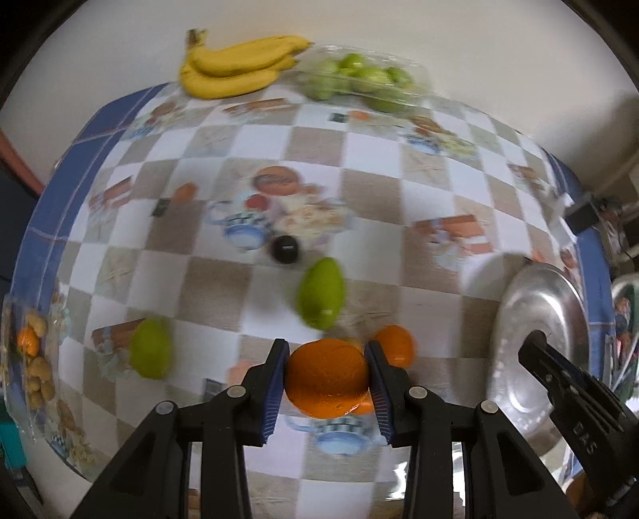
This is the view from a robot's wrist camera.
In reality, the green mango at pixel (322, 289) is 0.035 m wide.
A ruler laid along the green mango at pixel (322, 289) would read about 0.053 m.
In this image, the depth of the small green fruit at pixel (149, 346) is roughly 0.157 m.
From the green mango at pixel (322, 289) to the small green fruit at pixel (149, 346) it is 0.149 m.
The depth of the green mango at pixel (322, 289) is 0.178 m.
